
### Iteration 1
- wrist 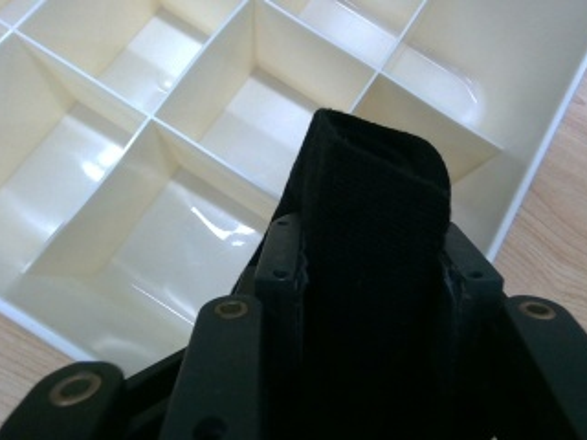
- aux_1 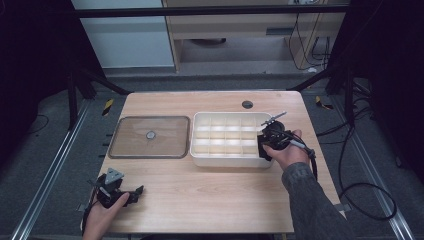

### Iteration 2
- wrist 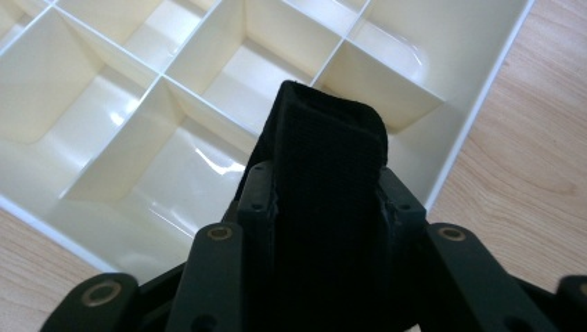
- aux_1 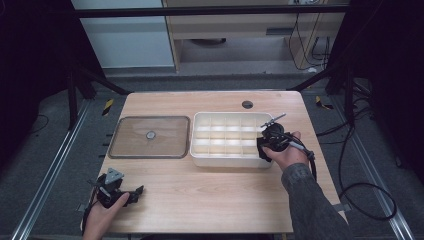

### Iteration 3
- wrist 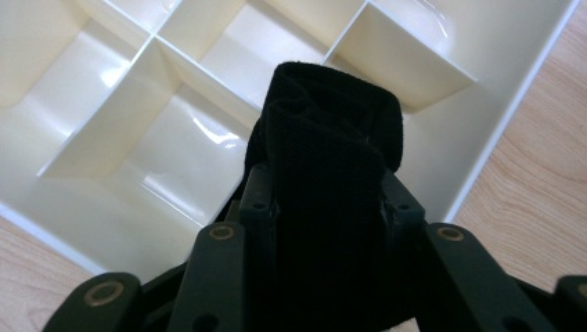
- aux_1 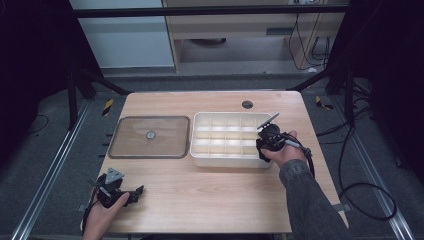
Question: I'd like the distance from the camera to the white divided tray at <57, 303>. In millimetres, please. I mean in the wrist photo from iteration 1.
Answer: 119 millimetres

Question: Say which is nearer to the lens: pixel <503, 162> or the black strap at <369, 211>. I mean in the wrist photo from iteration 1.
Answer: the black strap at <369, 211>

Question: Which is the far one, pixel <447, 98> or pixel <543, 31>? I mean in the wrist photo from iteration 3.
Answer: pixel <447, 98>

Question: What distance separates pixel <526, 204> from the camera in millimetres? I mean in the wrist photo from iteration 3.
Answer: 179 millimetres

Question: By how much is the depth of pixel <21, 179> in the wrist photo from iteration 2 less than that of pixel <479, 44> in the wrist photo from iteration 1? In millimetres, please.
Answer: 73 millimetres

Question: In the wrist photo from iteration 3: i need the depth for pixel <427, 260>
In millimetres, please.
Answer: 68 millimetres

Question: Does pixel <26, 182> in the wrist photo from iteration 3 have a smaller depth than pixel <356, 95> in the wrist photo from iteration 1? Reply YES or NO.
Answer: YES

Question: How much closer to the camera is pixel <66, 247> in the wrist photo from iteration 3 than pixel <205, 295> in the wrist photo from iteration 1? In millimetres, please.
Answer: 101 millimetres

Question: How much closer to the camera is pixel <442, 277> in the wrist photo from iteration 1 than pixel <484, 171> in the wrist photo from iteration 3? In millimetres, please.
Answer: 98 millimetres

